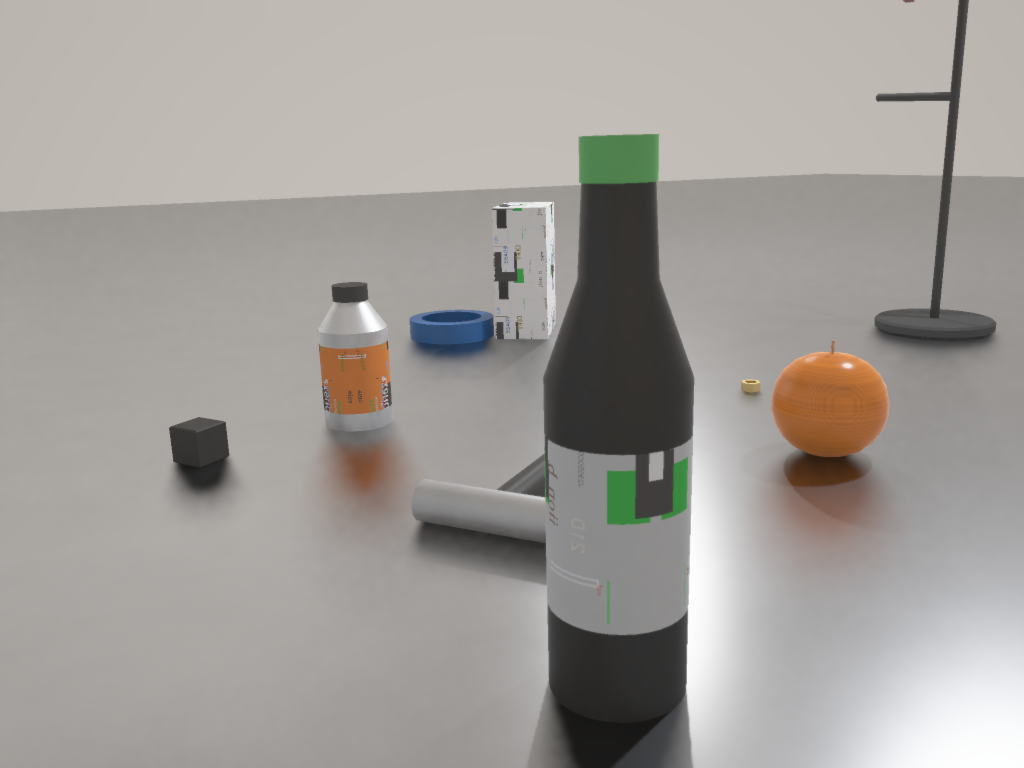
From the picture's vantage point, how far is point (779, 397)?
65.7 cm

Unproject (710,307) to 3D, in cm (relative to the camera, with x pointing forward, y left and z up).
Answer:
(129.2, -28.6, 11.0)

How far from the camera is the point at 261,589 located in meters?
0.49

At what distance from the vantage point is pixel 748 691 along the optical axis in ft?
1.26

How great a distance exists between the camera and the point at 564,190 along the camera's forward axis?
501.9 centimetres

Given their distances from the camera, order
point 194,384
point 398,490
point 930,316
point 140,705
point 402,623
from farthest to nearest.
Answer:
point 930,316, point 194,384, point 398,490, point 402,623, point 140,705

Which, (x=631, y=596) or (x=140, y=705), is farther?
(x=140, y=705)

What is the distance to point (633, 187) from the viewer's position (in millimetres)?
328

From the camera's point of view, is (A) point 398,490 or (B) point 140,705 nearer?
(B) point 140,705

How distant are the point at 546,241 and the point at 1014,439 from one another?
55.9cm

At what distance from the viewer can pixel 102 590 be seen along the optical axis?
1.610 feet

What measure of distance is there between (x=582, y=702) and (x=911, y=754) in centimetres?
12.7

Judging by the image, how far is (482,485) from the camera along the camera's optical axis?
2.064 feet

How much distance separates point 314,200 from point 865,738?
461.3 centimetres

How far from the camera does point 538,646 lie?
423 mm

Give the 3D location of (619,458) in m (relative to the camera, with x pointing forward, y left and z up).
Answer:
(0.337, -0.040, -0.028)

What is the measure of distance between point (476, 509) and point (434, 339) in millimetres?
576
